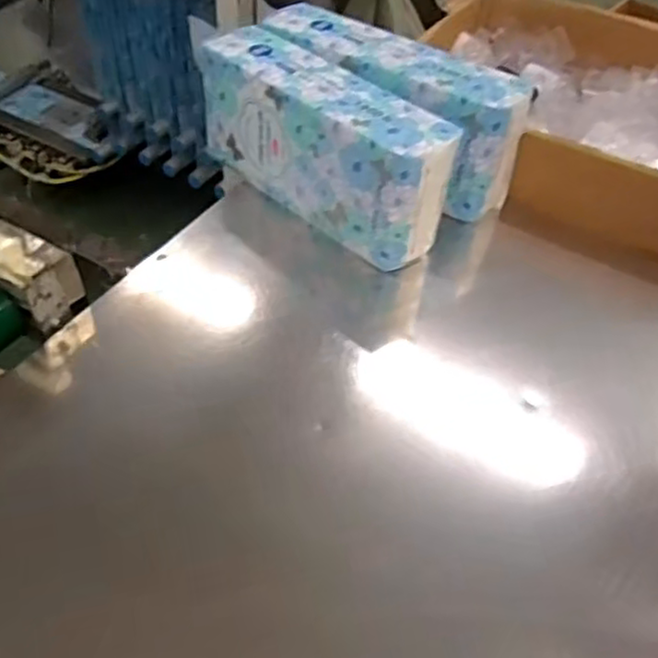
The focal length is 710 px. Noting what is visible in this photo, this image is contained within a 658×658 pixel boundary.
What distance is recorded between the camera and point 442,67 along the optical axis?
85.1 cm

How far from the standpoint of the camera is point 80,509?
0.713 metres

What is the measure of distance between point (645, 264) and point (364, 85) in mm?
402

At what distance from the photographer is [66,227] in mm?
1813

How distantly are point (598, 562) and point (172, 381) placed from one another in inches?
20.05

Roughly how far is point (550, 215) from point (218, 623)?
2.074 ft

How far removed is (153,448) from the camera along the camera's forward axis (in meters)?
0.774

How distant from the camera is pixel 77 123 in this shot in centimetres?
196.5

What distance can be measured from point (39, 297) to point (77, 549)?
0.856 ft

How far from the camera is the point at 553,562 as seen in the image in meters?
0.780

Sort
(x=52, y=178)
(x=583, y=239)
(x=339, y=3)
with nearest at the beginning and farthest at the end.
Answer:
(x=583, y=239), (x=339, y=3), (x=52, y=178)

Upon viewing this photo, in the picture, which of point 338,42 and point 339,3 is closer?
point 338,42

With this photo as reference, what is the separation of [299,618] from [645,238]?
1.965 ft

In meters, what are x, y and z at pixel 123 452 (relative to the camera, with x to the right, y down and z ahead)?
(-0.224, 0.135, 0.757)

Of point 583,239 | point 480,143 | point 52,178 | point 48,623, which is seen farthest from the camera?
point 52,178

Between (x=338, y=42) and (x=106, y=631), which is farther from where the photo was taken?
(x=338, y=42)

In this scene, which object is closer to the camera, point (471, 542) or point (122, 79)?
point (471, 542)

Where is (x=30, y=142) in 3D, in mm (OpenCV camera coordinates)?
(-833, -520, 1948)

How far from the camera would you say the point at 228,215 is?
39.44 inches

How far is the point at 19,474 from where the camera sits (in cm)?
67.6

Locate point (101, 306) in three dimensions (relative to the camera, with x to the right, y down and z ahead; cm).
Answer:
(-25.8, -2.5, 79.0)

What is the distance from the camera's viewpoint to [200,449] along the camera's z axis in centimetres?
79.3

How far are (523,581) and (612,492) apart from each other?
5.61 inches
